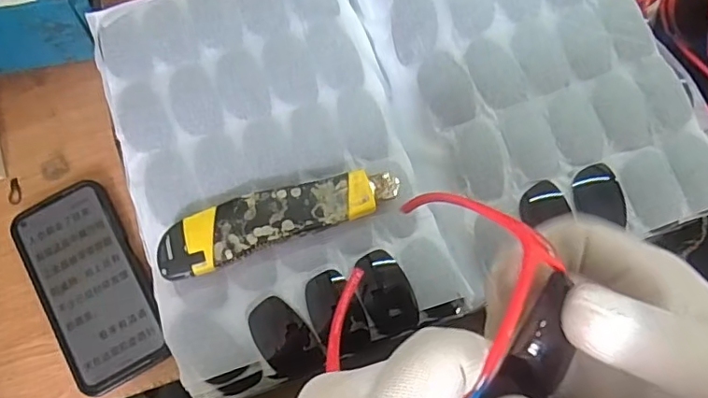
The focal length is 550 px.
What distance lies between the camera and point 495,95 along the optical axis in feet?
1.266

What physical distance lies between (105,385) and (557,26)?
1.443 ft

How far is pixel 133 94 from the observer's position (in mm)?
391

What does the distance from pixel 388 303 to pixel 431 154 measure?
0.362 ft

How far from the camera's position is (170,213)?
1.210 ft

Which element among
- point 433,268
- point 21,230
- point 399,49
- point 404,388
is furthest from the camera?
point 21,230

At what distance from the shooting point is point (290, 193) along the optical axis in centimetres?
35.7

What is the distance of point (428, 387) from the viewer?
0.165m

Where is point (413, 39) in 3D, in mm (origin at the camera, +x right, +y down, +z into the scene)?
(43, -115, 396)

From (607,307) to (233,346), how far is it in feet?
0.789

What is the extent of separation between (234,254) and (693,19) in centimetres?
38.9

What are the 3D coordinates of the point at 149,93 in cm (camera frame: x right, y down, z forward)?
(-14.6, -7.5, 39.2)

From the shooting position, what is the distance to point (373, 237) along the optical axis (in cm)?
36.9

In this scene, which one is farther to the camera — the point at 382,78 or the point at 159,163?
the point at 382,78

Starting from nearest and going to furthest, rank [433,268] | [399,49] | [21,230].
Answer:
[433,268] < [399,49] < [21,230]

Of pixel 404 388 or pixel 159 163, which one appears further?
pixel 159 163

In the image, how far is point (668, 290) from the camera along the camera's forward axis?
21.5cm

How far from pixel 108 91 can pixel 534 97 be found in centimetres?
30.5

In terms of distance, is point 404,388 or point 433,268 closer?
point 404,388

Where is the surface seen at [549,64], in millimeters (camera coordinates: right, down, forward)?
(141, -96, 393)

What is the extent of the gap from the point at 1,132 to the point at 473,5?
41.9cm

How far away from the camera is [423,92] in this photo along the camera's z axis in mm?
391

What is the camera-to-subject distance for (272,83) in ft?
1.285
